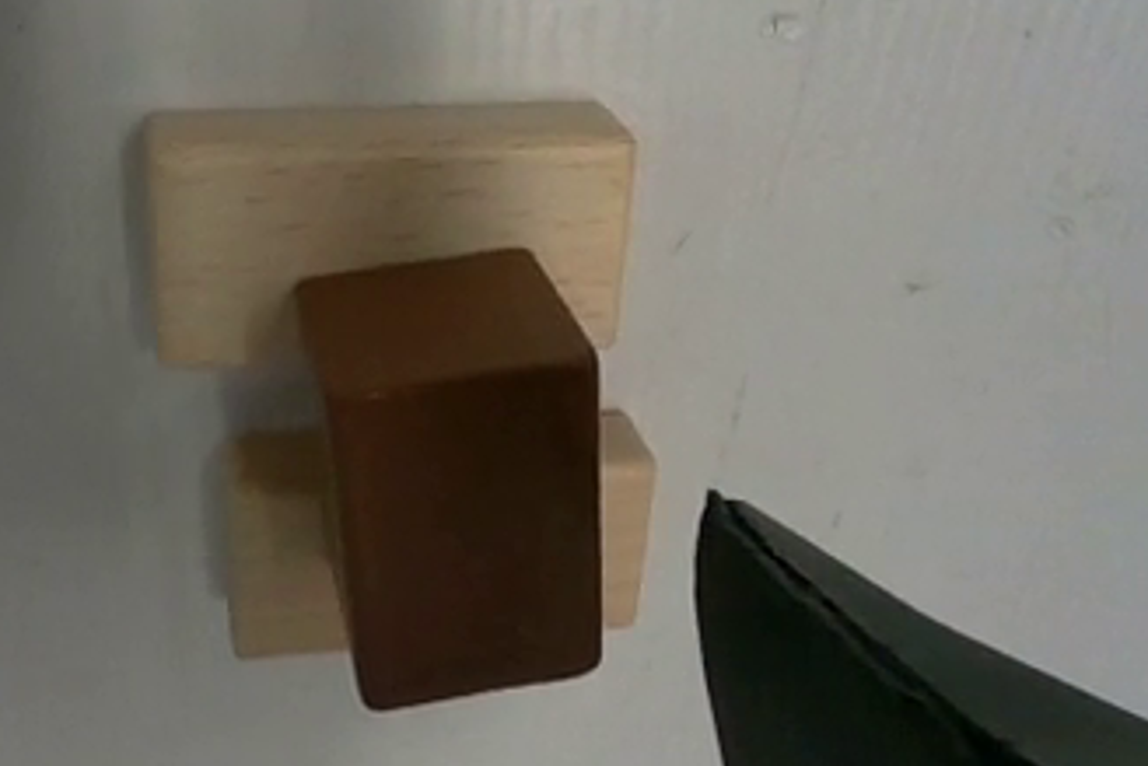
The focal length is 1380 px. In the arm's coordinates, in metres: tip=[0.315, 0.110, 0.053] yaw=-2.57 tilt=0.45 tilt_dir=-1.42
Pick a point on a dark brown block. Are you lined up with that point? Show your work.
Dark brown block: pixel (456, 369)
Going straight down, the gripper lands at: (324, 505)
Offset right in the image ≈ 0.015 m
Offset up in the image ≈ 0.015 m
Image right, in the arm's axes = (cos(yaw), sin(yaw)) = (cos(-2.57), sin(-2.57)) = (-0.841, -0.541)
Image up, in the arm's axes = (-sin(yaw), cos(yaw)) = (0.541, -0.841)
Move = offset right × image right + offset up × image up = 0.015 × (-0.841, -0.541) + 0.015 × (0.541, -0.841) = (-0.004, -0.021) m
Goal = tip + move = (0.315, 0.110) + (-0.004, -0.021) = (0.311, 0.089) m
Distance to move = √((-0.004)² + (-0.021)²) = 0.021 m
Lined up (within 0.02 m)? 0.021 ≥ 0.02, so no
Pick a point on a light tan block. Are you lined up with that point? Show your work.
Light tan block: pixel (267, 201)
Going straight down, the gripper lands at: (324, 505)
Offset right in the image ≈ -0.001 m
Offset up in the image ≈ 0.024 m
Image right, in the arm's axes = (cos(yaw), sin(yaw)) = (cos(-2.57), sin(-2.57)) = (-0.841, -0.541)
Image up, in the arm's axes = (-sin(yaw), cos(yaw)) = (0.541, -0.841)
Move = offset right × image right + offset up × image up = -0.001 × (-0.841, -0.541) + 0.024 × (0.541, -0.841) = (0.014, -0.020) m
Goal = tip + move = (0.315, 0.110) + (0.014, -0.020) = (0.329, 0.090) m
Distance to move = √(0.014² + (-0.020)²) = 0.024 m
Lined up (within 0.02 m)? 0.024 ≥ 0.02, so no
